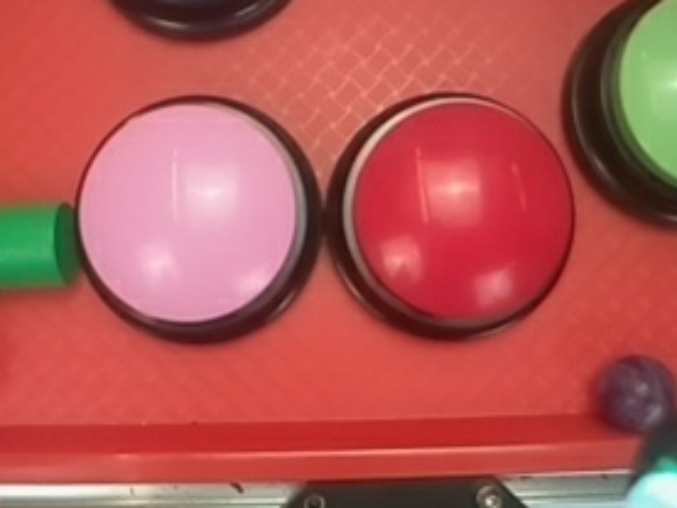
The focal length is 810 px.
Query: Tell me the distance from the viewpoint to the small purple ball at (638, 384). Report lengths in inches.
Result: Close to 11.1 inches.
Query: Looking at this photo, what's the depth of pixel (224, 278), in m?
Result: Its depth is about 0.258 meters.
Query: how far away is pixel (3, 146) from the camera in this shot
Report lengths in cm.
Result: Roughly 29.1 centimeters from the viewpoint.
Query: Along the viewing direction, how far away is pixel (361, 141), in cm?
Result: Somewhere near 27.1 centimeters.
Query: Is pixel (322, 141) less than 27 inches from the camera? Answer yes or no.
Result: yes
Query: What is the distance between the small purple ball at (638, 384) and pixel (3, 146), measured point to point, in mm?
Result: I get 242 millimeters.
